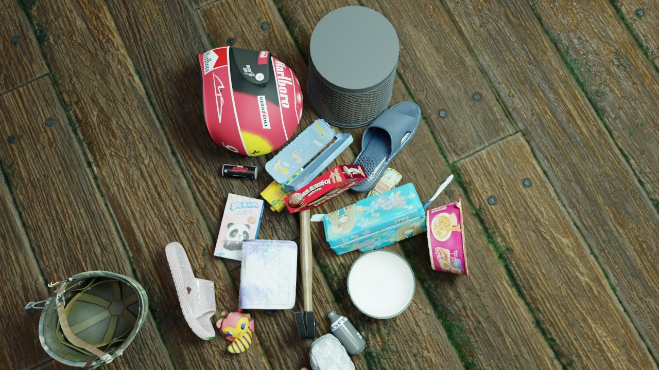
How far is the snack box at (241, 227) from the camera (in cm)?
113.0
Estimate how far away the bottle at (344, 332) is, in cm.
108.3
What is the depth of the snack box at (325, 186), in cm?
106.8
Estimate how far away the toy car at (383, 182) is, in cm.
114.0
